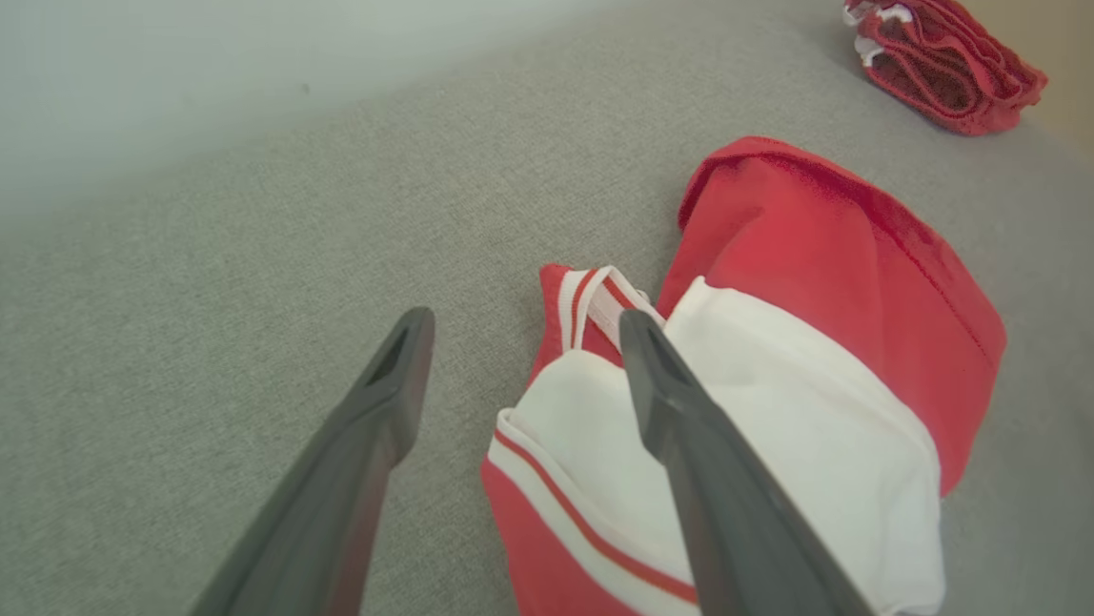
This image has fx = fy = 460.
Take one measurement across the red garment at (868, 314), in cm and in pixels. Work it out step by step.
Real span ≈ 16.9 cm
Edges: (684, 196), (990, 392)
Apparent span = √((990 - 684)² + (392 - 196)²) = 363 px
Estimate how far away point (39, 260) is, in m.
0.203
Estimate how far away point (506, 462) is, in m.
0.145
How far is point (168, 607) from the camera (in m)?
0.141
